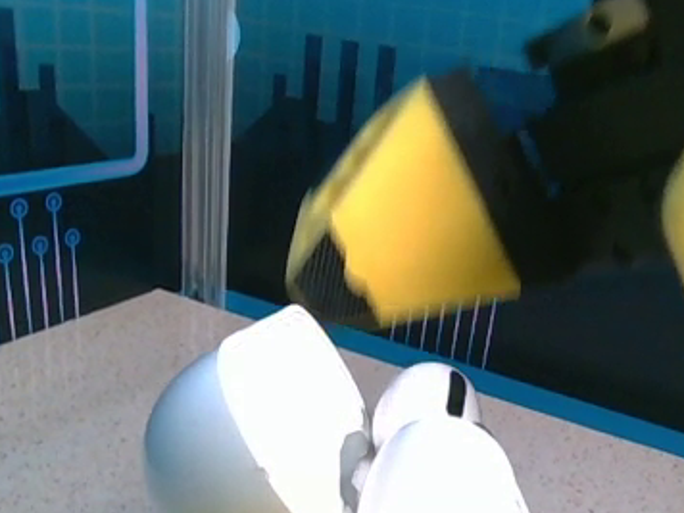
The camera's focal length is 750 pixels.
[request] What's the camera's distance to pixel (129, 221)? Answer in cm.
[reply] 83.3 cm
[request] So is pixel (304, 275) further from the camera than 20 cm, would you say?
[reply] No
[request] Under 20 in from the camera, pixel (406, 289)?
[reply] Yes
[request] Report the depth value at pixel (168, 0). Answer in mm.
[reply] 811 mm
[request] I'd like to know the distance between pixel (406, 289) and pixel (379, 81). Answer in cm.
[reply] 62.5 cm
